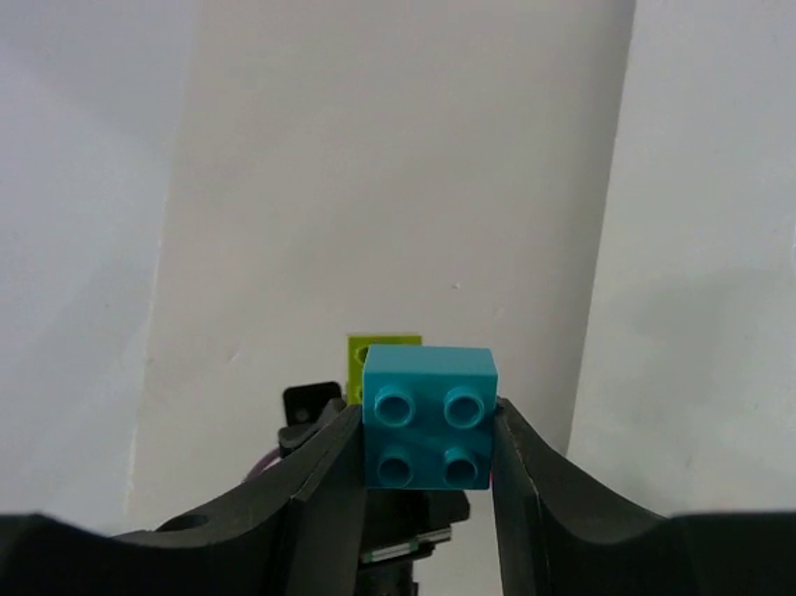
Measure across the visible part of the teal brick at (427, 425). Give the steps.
Actual size ≈ 3.6 cm
Edge pixels: (426, 490), (430, 346)
Size in the image = √((430 - 426)² + (490 - 346)²) = 144 px
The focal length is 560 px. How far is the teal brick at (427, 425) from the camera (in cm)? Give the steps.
Depth = focal length × actual size / size in the image = 560 × 3.6 / 144 = 14.0 cm
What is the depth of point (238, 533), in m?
0.06
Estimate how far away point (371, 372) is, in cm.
12.8
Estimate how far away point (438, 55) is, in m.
0.72
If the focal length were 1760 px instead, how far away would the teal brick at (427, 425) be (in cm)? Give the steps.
Depth = focal length × actual size / size in the image = 1760 × 3.6 / 144 = 44.0 cm
